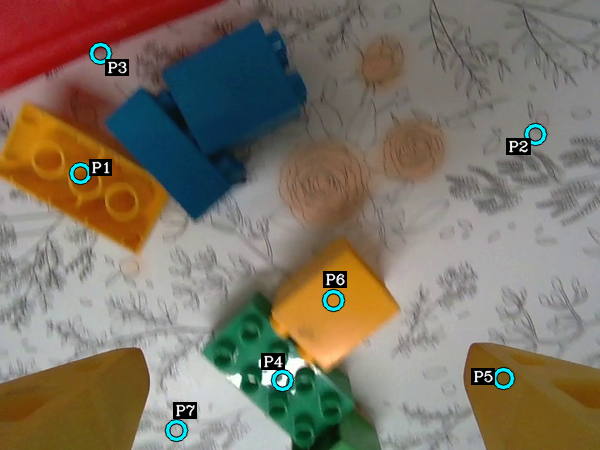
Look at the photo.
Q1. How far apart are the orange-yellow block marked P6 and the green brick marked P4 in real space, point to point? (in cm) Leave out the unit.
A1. 5

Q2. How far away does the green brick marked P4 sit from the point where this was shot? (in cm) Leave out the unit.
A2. 15

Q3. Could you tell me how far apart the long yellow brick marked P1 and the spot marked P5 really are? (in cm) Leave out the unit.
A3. 16

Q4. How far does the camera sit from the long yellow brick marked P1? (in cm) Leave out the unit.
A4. 14

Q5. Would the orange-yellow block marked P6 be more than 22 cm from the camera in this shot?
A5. no

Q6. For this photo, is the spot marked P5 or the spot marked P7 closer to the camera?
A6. spot marked P5

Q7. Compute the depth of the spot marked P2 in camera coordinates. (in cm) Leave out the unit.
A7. 16

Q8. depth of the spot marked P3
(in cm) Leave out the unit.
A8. 15

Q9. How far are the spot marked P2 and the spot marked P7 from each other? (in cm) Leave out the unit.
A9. 22

